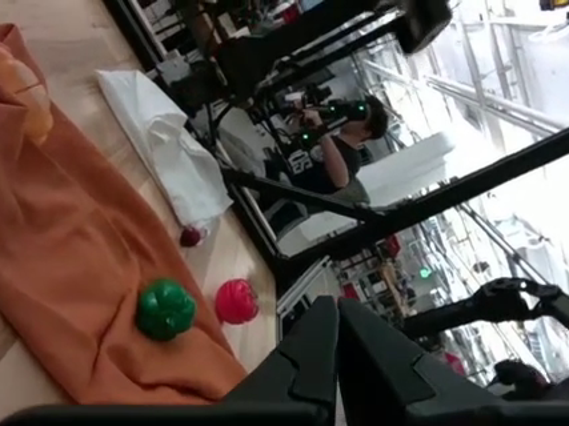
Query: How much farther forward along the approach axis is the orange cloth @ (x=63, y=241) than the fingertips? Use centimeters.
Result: 19.0cm
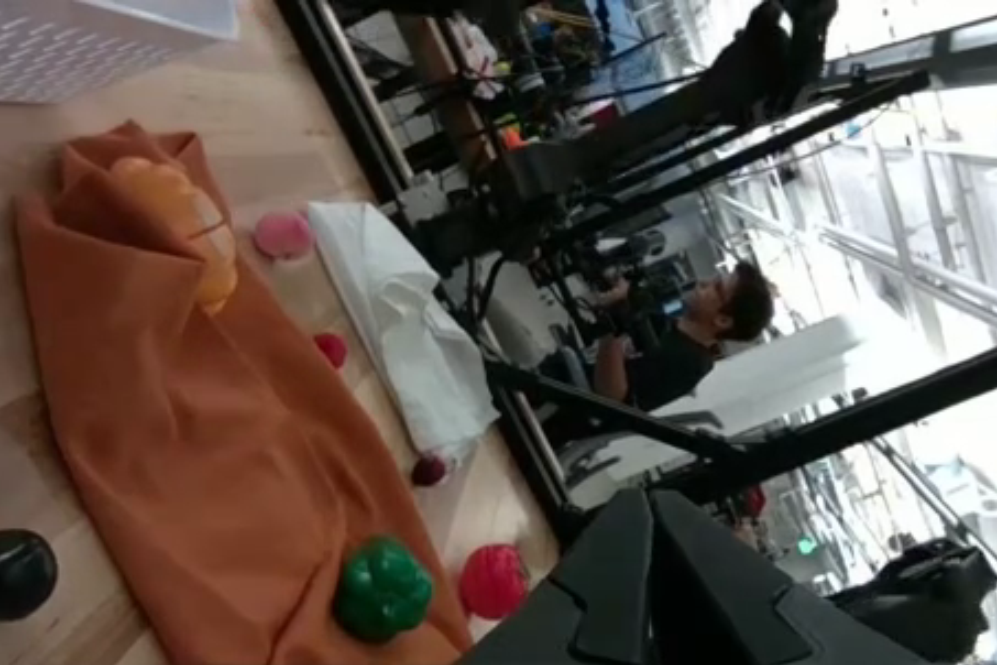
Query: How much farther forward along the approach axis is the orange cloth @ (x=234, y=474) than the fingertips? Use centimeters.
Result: 18.8cm
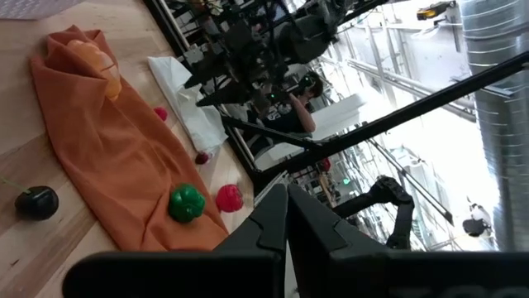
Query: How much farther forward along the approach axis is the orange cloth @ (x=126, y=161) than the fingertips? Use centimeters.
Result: 19.2cm
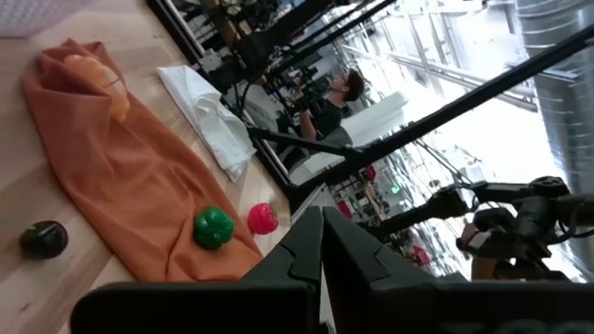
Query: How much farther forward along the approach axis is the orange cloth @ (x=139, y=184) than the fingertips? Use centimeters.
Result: 19.0cm
